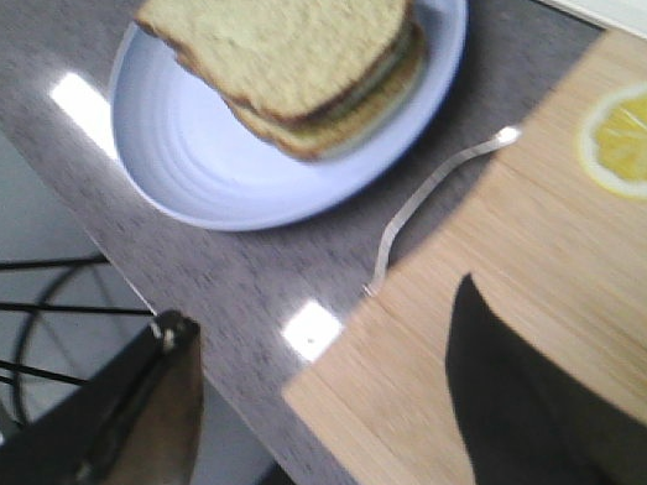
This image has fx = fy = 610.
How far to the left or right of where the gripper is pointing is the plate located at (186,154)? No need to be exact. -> Left by 3 in.
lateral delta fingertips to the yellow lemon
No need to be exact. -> Right by 6 in.
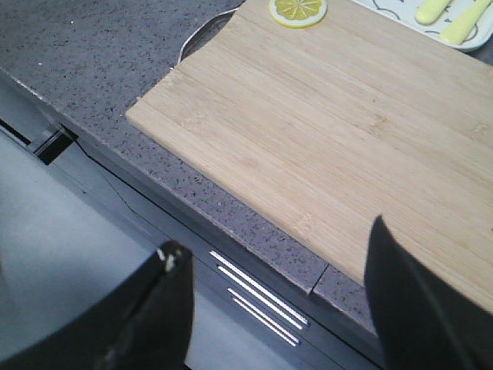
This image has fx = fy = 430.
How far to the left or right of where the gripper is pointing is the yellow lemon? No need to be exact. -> Right by 1 in.
